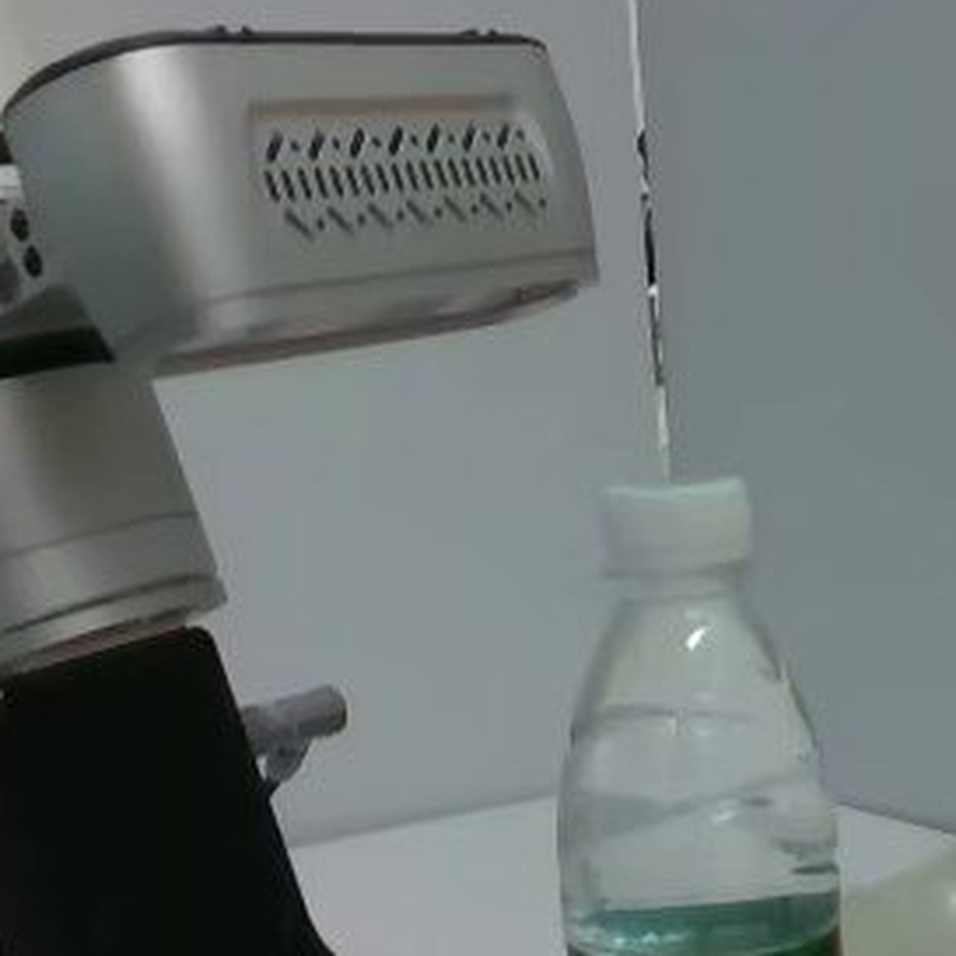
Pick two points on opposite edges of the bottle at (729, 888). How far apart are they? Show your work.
True size ≈ 5.7 cm
Edge pixels: (566, 897), (839, 882)
Size in pixels = √((839 - 566)² + (897 - 882)²) = 273 px
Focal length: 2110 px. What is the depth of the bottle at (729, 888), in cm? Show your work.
Depth = focal length · true size / size in pixels = 2110 · 5.7 / 273 = 44.1 cm
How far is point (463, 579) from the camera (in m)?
0.939
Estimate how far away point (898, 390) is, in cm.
84.0
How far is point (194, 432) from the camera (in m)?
0.873
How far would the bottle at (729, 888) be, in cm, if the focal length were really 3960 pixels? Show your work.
Depth = focal length · true size / size in pixels = 3960 · 5.7 / 273 = 82.7 cm
